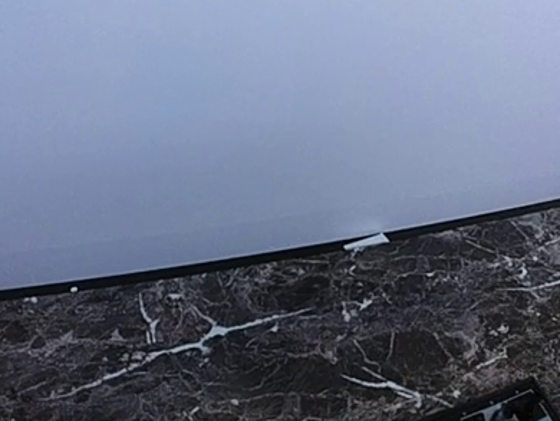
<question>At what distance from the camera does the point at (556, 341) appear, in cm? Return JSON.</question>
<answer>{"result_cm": 47.8}</answer>
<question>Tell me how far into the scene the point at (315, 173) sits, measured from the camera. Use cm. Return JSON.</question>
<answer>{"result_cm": 55.7}</answer>
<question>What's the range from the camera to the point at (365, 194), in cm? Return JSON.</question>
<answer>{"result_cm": 59.8}</answer>
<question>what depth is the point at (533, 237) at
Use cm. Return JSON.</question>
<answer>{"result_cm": 62.1}</answer>
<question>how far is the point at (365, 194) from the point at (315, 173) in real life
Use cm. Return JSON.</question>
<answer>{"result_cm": 8.0}</answer>
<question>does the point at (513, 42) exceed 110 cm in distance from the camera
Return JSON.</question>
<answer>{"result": false}</answer>
